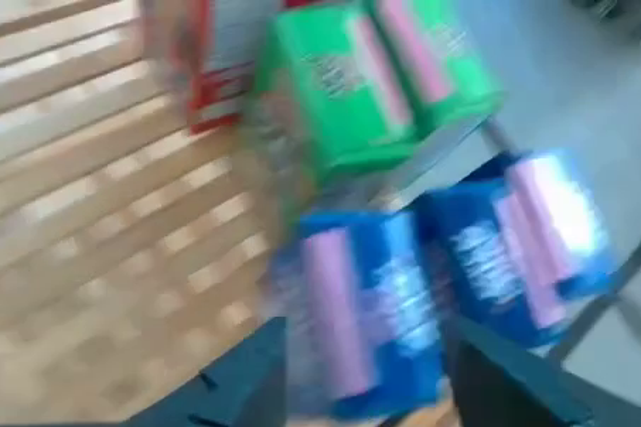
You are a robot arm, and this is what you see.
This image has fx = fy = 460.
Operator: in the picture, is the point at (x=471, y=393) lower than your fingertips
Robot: Yes.
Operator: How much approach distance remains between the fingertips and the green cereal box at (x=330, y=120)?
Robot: 8.8 centimeters.
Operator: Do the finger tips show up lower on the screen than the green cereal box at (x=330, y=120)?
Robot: Yes.
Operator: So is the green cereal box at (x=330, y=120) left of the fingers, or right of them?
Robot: Left.
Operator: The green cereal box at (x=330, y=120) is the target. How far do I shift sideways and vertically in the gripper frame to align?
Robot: 1.1 centimeters to the left; 4.2 centimeters up.
